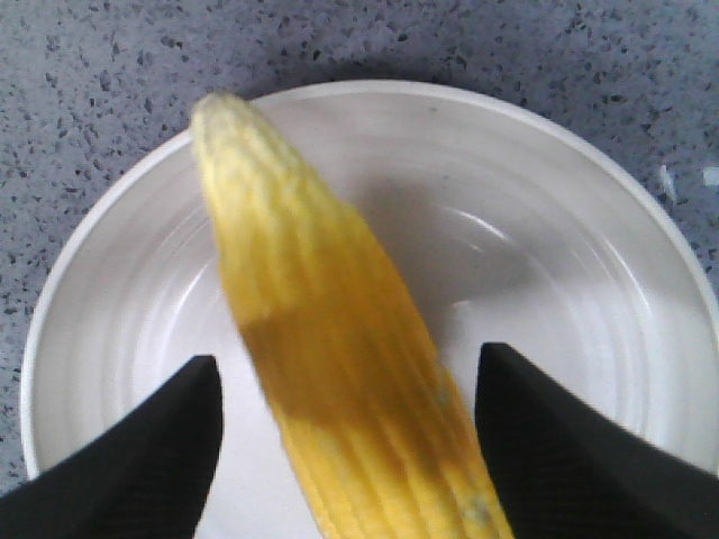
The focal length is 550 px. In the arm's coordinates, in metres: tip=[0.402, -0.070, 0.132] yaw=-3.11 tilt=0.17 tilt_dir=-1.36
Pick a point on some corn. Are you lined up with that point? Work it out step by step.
Corn: at (373, 418)
Spot straight below the gripper: (347, 384)
Offset right in the image ≈ 0.006 m
Offset up in the image ≈ -0.005 m
Image right, in the arm's axes = (cos(yaw), sin(yaw)) = (cos(-3.11), sin(-3.11)) = (-1.000, -0.032)
Image up, in the arm's axes = (-sin(yaw), cos(yaw)) = (0.032, -1.000)
Move = offset right × image right + offset up × image up = 0.006 × (-1.000, -0.032) + (-0.005) × (0.032, -1.000) = (-0.006, 0.005) m
Goal = tip + move = (0.402, -0.070) + (-0.006, 0.005) = (0.396, -0.065) m
Length of the move = √((-0.006)² + 0.005²) = 0.008 m
Lined up (within 0.02 m)? 0.008 < 0.02, so yes
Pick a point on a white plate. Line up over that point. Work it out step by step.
White plate: at (528, 244)
Spot straight below the gripper: (347, 384)
Offset right in the image ≈ 0.052 m
Offset up in the image ≈ 0.022 m
Image right, in the arm's axes = (cos(yaw), sin(yaw)) = (cos(-3.11), sin(-3.11)) = (-1.000, -0.032)
Image up, in the arm's axes = (-sin(yaw), cos(yaw)) = (0.032, -1.000)
Move = offset right × image right + offset up × image up = 0.052 × (-1.000, -0.032) + 0.022 × (0.032, -1.000) = (-0.051, -0.024) m
Goal = tip + move = (0.402, -0.070) + (-0.051, -0.024) = (0.351, -0.094) m
Length of the move = √((-0.051)² + (-0.024)²) = 0.056 m
Already lined up (within 0.02 m)? 0.056 ≥ 0.02, so no
